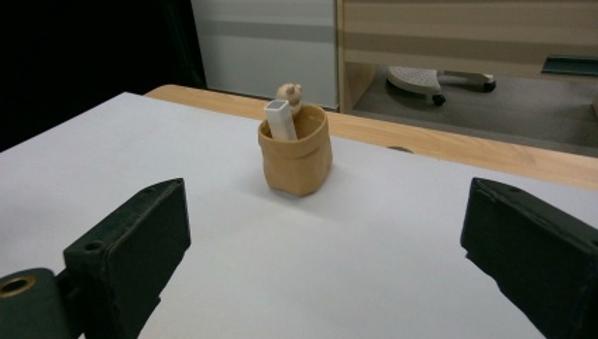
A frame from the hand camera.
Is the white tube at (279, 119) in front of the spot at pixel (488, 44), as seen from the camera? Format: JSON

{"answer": true}

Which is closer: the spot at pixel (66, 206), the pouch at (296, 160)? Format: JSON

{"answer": "pouch at (296, 160)"}

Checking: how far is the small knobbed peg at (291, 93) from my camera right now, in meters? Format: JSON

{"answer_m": 0.318}

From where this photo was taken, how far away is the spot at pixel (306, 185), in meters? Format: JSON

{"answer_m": 0.323}

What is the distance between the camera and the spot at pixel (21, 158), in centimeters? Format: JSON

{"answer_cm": 46.1}

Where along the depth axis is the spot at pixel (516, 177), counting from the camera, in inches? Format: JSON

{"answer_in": 12.9}

